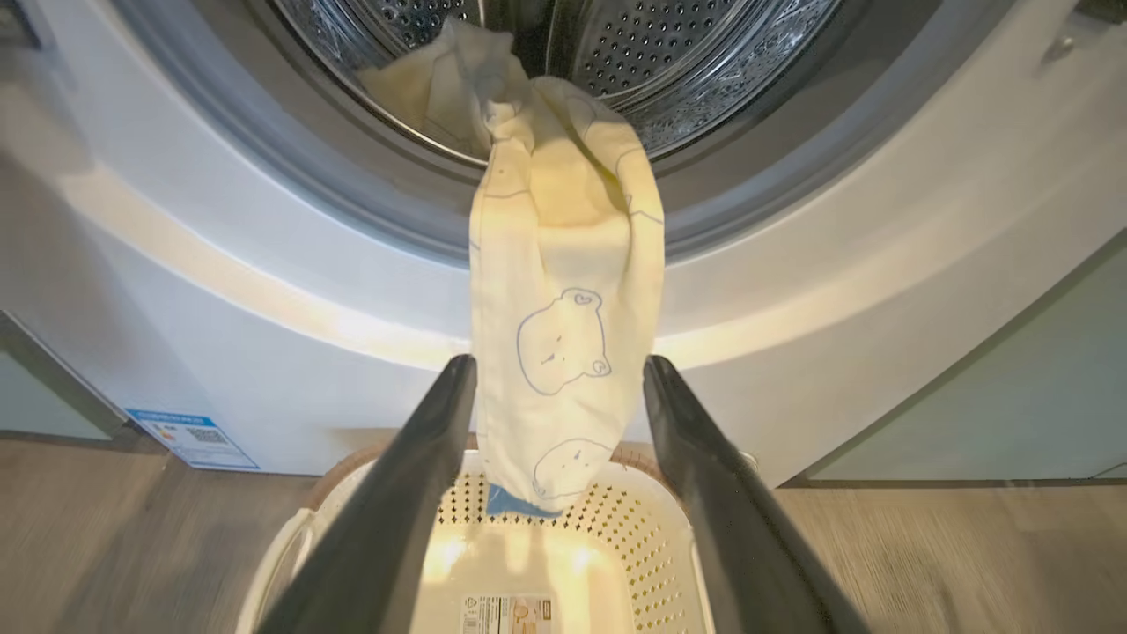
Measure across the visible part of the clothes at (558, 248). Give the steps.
True size ≈ 10.2 cm
Edge pixels: (469, 275), (665, 218)
Apparent size = √((665 − 469)² + (275 − 218)²) = 204 px
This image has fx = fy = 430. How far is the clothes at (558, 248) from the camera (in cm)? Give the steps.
Distance = focal length × true size / apparent size = 430 × 10.2 / 204 = 21.5 cm
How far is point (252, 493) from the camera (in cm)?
42.6
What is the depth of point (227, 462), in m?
0.396
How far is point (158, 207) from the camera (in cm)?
19.9
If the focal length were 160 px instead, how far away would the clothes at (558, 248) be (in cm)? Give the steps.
Distance = focal length × true size / apparent size = 160 × 10.2 / 204 = 8.0 cm
